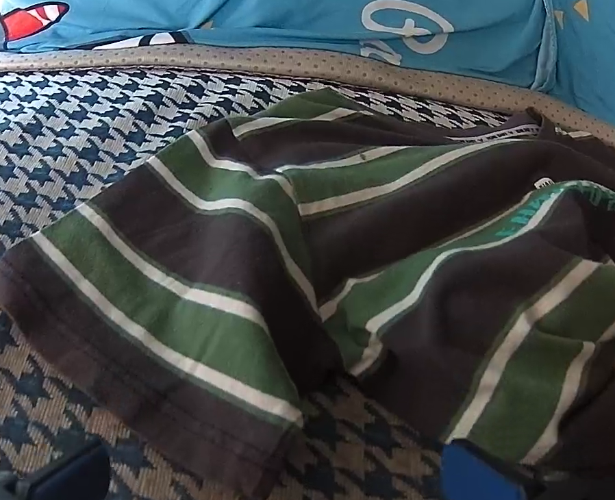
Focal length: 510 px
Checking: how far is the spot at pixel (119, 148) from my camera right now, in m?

I'd estimate 0.294 metres.

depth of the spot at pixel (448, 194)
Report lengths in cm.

26.3 centimetres.

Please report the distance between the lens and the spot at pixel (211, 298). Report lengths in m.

Roughly 0.203 metres from the viewpoint.

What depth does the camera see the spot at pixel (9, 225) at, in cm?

It's roughly 23.9 centimetres from the lens.

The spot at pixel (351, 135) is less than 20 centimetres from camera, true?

No

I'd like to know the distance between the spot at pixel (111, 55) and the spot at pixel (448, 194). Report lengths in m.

roughly 0.274 metres

